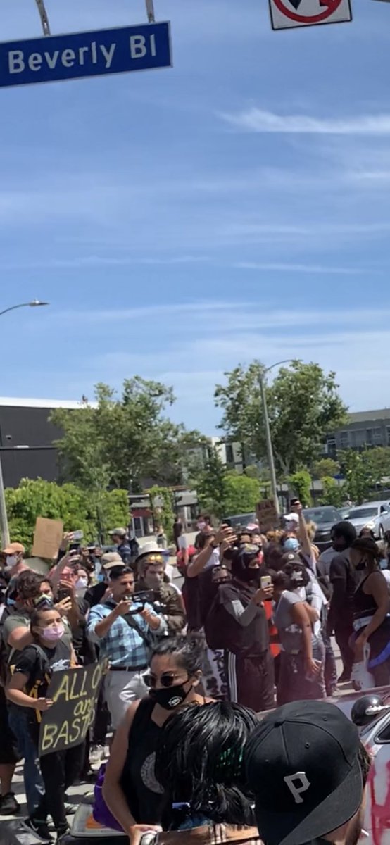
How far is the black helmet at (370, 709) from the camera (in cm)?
493.8
